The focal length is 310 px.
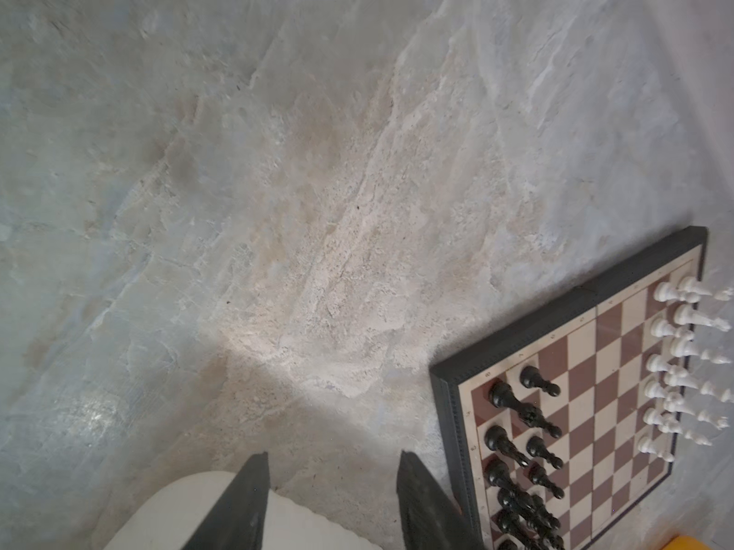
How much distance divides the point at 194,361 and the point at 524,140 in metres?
0.240

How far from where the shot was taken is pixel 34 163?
4.38 inches

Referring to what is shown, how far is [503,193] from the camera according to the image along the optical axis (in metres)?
0.222

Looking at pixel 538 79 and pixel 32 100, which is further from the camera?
pixel 538 79

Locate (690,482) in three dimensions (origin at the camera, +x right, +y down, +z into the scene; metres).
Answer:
(0.460, 0.279, 0.479)

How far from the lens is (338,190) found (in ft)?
0.556

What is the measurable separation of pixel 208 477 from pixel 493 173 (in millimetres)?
246

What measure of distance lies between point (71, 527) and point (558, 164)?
36.0cm

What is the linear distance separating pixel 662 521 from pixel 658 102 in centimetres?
53.5

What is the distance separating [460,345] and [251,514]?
0.625 feet

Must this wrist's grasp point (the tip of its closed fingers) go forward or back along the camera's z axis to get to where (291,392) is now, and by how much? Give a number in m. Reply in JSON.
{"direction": "forward", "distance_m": 0.088}

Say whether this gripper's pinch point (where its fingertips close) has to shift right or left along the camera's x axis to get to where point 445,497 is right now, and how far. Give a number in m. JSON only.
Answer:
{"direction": "right", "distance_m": 0.029}

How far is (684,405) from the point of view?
13.45 inches

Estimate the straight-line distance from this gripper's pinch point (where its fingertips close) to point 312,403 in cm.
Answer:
10.1

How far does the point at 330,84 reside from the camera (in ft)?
0.519

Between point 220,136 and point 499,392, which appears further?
point 499,392

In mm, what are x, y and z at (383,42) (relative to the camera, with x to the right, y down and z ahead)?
(7, -111, 167)

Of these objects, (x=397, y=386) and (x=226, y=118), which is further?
(x=397, y=386)

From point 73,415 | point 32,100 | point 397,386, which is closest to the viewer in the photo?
point 32,100

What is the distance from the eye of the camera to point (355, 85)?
0.538 feet

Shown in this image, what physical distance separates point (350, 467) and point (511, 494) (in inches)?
5.70

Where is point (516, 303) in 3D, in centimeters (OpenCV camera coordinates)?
(11.3, 2.1, 24.9)

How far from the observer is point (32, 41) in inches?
4.20

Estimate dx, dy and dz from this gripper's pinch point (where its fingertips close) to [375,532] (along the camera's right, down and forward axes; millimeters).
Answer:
(17, 133, 142)

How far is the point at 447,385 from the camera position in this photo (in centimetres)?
21.1

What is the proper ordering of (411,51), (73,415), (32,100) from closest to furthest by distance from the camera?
(32,100)
(73,415)
(411,51)

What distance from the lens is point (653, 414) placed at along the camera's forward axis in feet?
1.099
